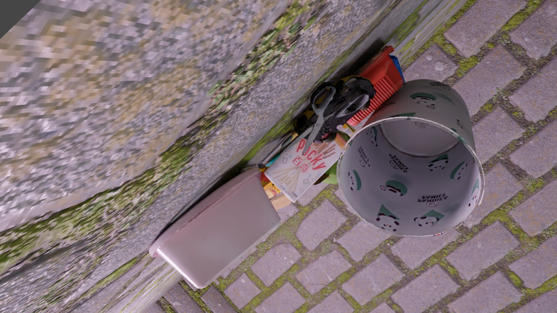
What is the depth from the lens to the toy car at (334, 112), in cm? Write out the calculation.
Edges: (298, 136), (364, 77)
True size across the view ≈ 14.4 cm
Apparent size = √((364 - 298)² + (136 - 77)²) = 89 px
Focal length ≈ 400 px
Distance = focal length × true size / apparent size = 400 × 14.4 / 89 = 64.7 cm
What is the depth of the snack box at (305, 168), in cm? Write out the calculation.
Edges: (281, 190), (340, 134)
True size across the view ≈ 15.8 cm
Apparent size = √((340 - 281)² + (190 - 134)²) = 81 px
Distance = focal length × true size / apparent size = 400 × 15.8 / 81 = 78.0 cm
